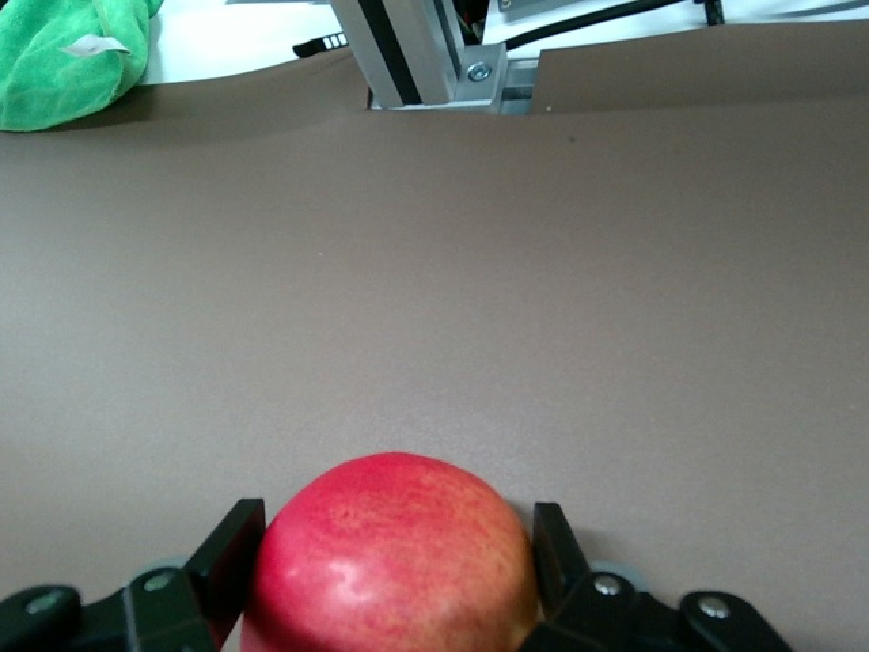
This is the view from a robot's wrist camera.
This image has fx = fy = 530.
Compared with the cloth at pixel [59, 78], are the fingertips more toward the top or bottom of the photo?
bottom
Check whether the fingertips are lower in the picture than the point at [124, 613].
no
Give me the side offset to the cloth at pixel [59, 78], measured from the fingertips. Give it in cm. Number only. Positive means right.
-27.0
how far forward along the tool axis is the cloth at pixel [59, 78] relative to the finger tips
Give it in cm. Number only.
25.6
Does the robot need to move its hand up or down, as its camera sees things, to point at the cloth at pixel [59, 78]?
up
